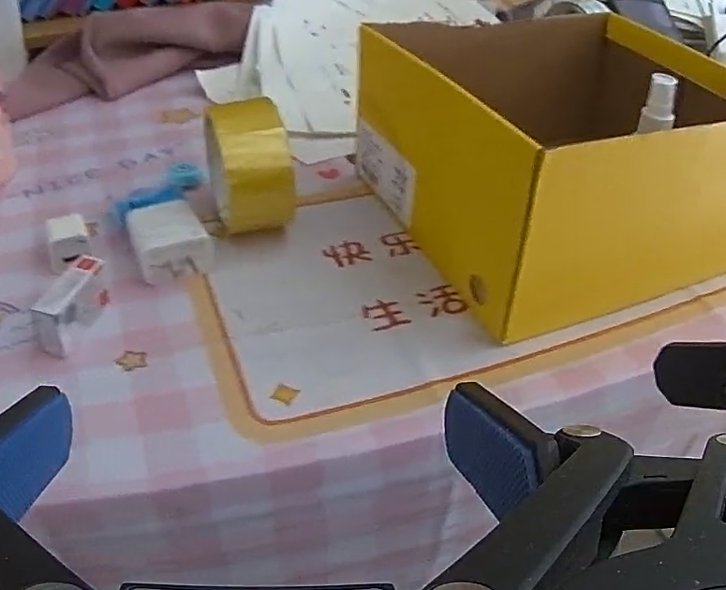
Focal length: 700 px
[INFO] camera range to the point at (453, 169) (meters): 0.389
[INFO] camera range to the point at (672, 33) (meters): 0.723
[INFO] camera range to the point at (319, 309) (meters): 0.401
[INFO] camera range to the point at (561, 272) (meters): 0.362
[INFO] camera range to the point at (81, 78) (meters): 0.654
